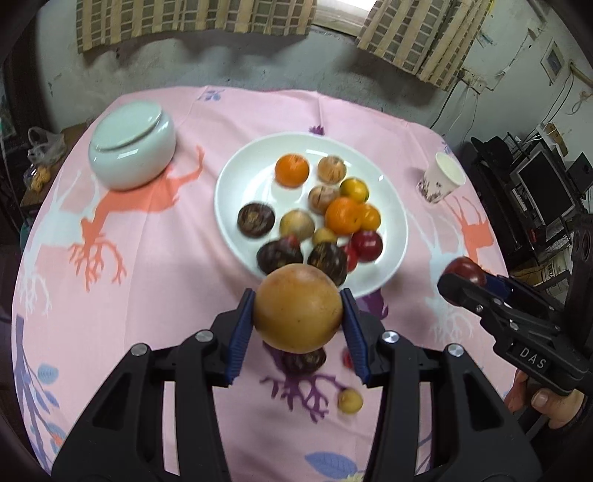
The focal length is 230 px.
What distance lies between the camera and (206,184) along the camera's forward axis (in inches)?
11.17

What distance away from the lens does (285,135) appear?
12.80 inches

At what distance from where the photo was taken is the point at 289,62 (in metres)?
0.701

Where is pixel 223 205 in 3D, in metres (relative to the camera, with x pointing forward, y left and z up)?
(0.248, 0.083, 0.034)

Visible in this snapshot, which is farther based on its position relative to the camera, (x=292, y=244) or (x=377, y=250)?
(x=377, y=250)

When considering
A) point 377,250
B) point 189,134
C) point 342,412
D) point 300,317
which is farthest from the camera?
point 189,134

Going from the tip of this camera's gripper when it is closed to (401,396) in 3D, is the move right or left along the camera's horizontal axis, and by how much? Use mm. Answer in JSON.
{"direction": "right", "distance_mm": 30}

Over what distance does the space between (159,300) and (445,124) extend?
136.8cm

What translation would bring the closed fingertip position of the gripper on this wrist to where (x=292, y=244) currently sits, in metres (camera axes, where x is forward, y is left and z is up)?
(0.084, 0.003, 0.026)

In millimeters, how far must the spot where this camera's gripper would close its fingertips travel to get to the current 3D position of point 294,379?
128

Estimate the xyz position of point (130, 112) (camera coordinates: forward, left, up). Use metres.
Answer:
(0.209, 0.221, 0.164)

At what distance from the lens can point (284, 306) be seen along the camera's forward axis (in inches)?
3.85

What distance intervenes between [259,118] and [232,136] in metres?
0.073

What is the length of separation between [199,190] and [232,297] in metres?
0.150

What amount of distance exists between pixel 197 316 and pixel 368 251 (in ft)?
0.657

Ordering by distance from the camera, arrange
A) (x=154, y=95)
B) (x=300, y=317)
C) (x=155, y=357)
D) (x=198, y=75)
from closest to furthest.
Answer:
(x=155, y=357)
(x=300, y=317)
(x=154, y=95)
(x=198, y=75)

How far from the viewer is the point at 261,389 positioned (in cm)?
18.8

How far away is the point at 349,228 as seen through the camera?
255mm

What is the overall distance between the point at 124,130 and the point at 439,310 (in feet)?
1.615

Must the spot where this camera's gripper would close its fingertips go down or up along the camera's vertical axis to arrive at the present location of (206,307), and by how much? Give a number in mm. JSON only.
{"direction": "down", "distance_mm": 39}

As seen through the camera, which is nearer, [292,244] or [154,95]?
[292,244]

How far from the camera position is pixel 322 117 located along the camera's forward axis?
404 mm

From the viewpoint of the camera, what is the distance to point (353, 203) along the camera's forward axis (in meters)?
0.258

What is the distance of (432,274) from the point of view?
30.1cm

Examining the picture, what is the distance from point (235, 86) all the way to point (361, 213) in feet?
2.774

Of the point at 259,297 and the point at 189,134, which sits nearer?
the point at 259,297

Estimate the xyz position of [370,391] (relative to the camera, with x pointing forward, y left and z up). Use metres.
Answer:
(0.206, -0.085, -0.177)
